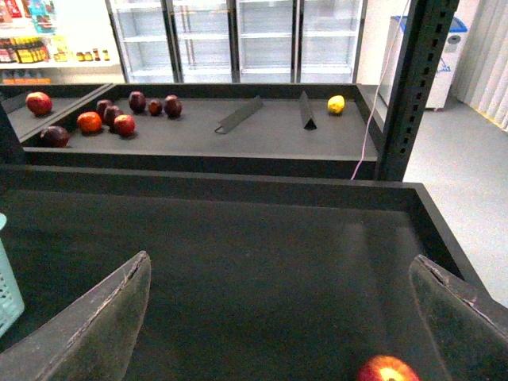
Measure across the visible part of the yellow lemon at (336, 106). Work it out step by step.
Real span ≈ 8.0 cm
Edge pixels: (336, 95), (336, 115)
Apparent span = 115 − 95 = 20 px
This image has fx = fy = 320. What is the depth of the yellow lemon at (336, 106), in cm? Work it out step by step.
Depth = focal length × real span ÷ apparent span = 320 × 8.0 ÷ 20 = 128.0 cm
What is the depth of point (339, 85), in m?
1.40
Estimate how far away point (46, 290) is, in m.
0.58
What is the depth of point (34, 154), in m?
0.96
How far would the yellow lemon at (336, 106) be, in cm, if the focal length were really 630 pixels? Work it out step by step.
Depth = focal length × real span ÷ apparent span = 630 × 8.0 ÷ 20 = 252.0 cm
